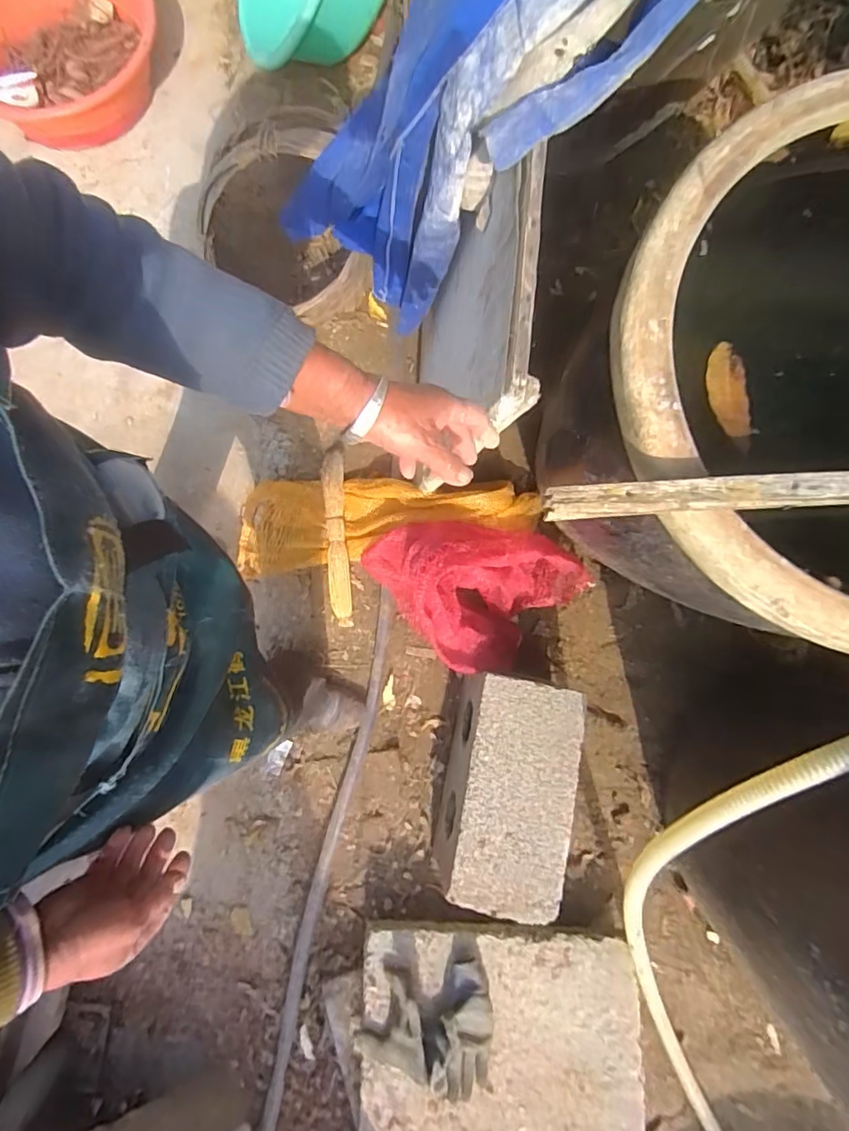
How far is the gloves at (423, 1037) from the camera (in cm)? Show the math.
Edges: (454, 962), (454, 1102)
Physical span ≈ 24.2 cm
Span in pixels = 1102 − 962 = 140 px
Focal length ≈ 550 px
Depth = focal length × physical span ÷ span in pixels = 550 × 24.2 ÷ 140 = 95.1 cm
